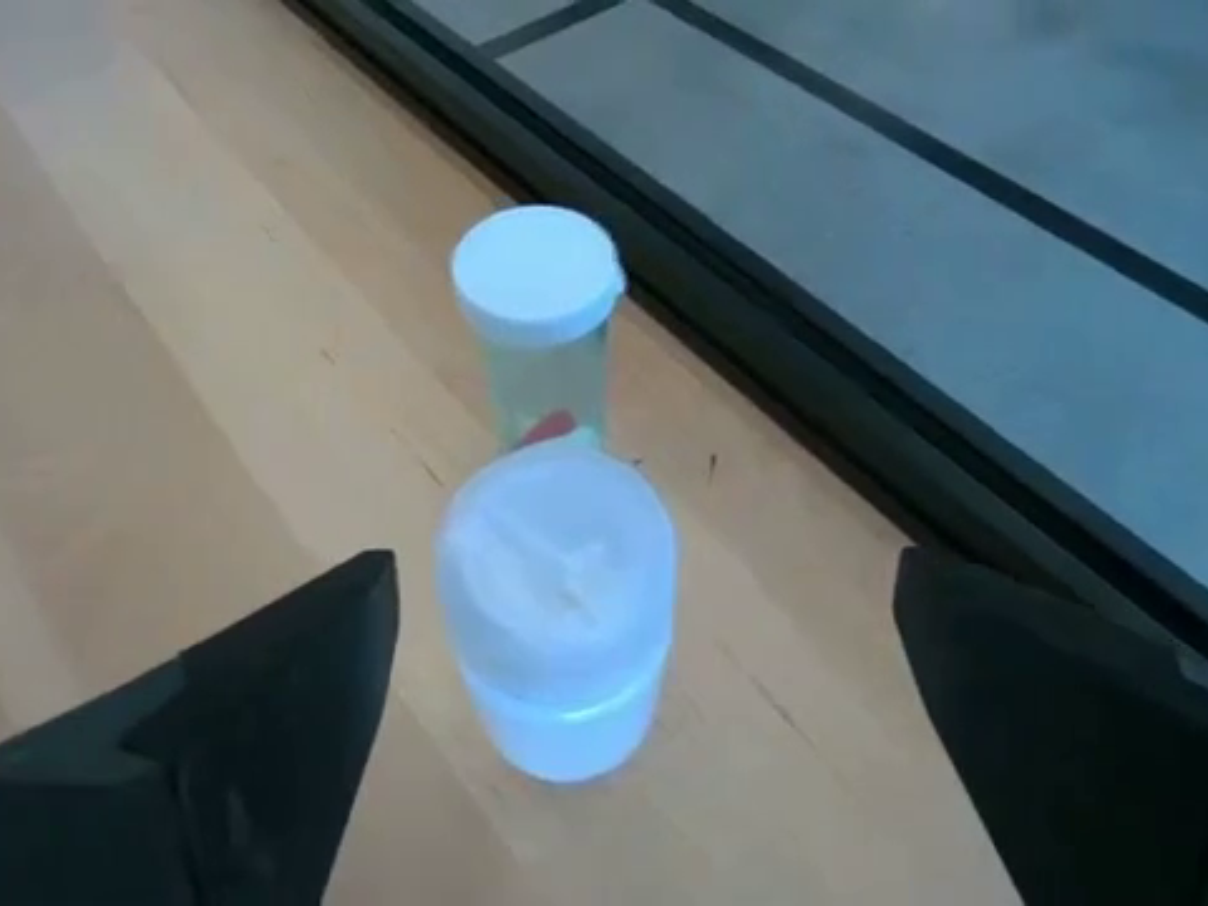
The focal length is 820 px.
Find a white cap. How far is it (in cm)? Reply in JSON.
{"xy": [537, 275], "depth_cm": 12.9}
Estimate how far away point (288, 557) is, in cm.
16.9
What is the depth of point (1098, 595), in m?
0.147
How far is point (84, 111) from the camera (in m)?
0.260
